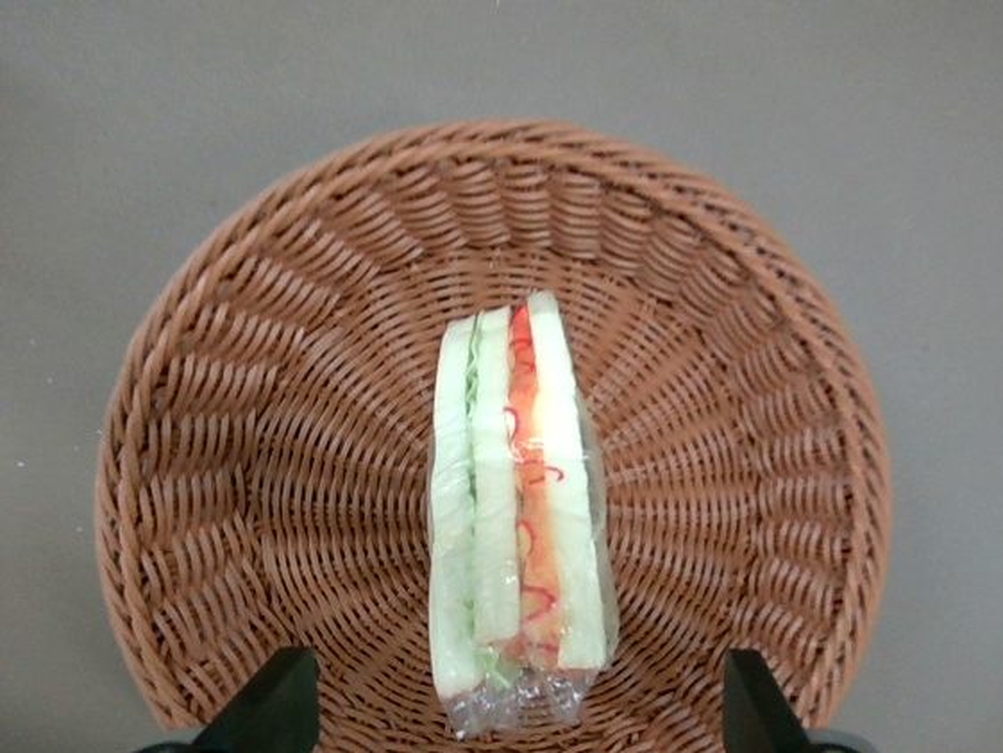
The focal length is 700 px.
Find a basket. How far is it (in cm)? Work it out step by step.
Pixel: (235, 449)
Opposite edges: (97, 489), (889, 489)
Size in pixels = 889 − 97 = 792 px
True size ≈ 29.0 cm
Depth = focal length × true size ÷ size in pixels = 700 × 29.0 ÷ 792 = 25.6 cm
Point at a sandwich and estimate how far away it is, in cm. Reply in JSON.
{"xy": [521, 510], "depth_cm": 20.4}
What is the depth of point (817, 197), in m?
0.307
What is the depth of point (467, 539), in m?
0.202
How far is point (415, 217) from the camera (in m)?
0.265
